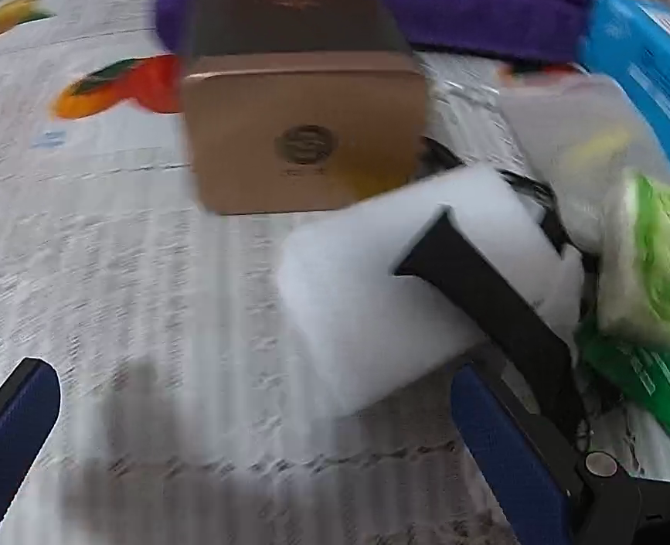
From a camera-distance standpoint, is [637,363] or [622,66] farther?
[622,66]

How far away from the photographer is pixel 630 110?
0.195 m

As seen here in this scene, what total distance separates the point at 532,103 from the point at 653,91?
10.5 centimetres

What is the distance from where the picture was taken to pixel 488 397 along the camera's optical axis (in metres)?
0.101

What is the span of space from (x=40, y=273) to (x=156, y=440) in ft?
0.255

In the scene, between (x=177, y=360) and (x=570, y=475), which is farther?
(x=177, y=360)

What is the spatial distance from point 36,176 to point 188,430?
0.436 ft

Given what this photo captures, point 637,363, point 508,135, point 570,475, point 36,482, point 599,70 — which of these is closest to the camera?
point 570,475

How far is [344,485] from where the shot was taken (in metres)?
0.125

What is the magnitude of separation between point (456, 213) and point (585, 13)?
0.753 ft

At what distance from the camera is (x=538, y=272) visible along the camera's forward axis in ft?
0.445

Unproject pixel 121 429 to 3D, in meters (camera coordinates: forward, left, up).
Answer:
(0.124, 0.060, -0.048)

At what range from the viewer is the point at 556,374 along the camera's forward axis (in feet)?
0.400

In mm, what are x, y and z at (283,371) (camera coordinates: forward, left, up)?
(141, 15, -30)

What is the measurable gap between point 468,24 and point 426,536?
249 millimetres

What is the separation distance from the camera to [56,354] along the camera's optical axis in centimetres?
13.3

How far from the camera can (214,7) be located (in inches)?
5.87

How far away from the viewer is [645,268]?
0.122 meters

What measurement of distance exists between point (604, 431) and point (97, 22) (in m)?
0.352

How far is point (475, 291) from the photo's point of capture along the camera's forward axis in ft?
0.403

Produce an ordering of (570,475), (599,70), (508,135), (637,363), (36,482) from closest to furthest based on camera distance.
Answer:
(570,475), (36,482), (637,363), (508,135), (599,70)

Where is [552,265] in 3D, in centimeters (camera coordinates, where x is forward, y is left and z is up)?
(13.8, -6.9, 0.1)

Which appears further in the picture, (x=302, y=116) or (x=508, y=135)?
(x=508, y=135)
